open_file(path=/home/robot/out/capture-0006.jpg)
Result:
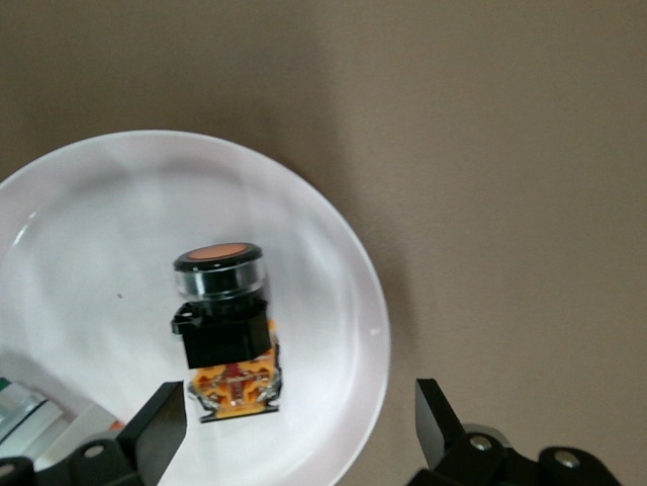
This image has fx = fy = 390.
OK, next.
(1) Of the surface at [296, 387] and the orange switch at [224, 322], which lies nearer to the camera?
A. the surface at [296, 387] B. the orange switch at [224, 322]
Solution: B. the orange switch at [224, 322]
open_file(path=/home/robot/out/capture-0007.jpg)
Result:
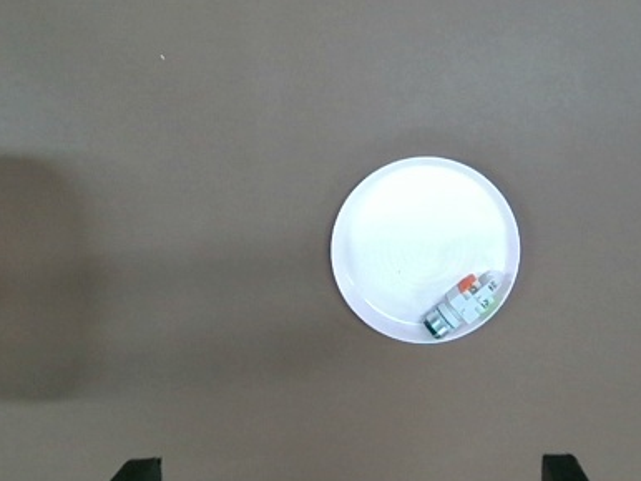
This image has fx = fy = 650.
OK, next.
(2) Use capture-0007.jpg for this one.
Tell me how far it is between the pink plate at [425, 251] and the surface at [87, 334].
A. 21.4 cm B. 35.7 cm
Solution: B. 35.7 cm
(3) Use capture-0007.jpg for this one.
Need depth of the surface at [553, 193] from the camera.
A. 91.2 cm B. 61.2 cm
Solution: B. 61.2 cm
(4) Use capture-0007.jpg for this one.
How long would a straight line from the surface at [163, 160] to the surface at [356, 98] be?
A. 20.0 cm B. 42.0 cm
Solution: A. 20.0 cm
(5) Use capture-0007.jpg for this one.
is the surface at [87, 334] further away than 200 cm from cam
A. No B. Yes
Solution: A. No
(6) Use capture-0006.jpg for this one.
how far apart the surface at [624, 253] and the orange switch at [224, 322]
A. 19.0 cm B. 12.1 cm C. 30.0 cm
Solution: A. 19.0 cm
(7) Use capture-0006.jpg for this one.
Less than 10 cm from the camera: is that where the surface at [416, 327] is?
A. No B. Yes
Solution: A. No
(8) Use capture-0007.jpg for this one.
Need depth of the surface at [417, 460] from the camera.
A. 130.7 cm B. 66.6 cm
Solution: B. 66.6 cm
